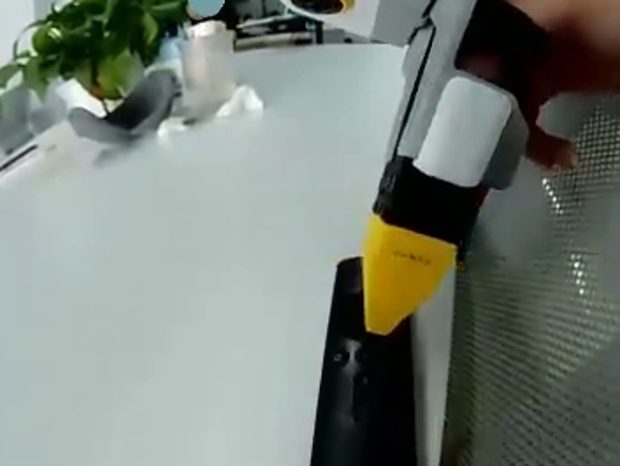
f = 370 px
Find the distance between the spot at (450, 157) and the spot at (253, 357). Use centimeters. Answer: 12.3
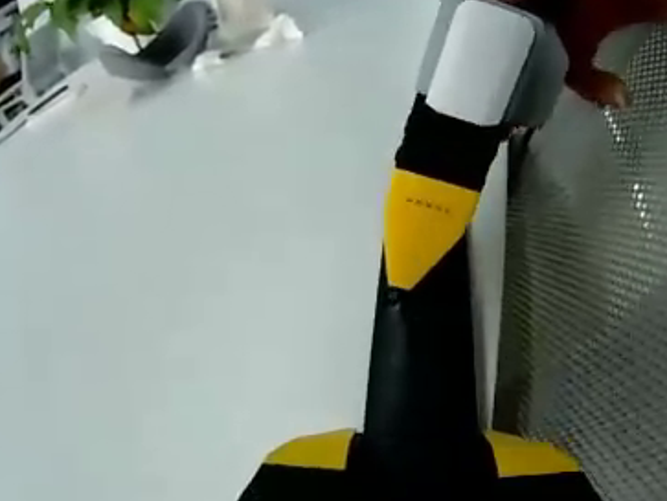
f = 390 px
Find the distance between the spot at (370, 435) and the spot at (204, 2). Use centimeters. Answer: 58.8
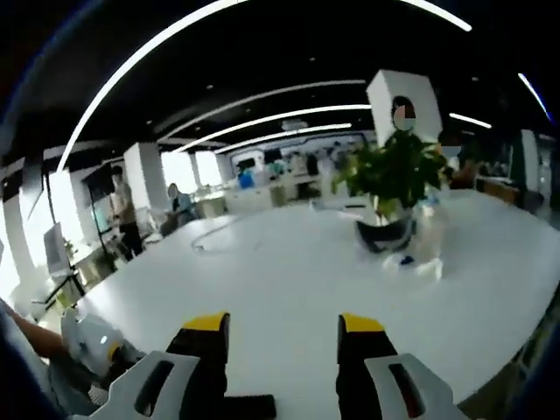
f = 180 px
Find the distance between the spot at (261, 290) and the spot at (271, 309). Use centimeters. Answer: 7.3
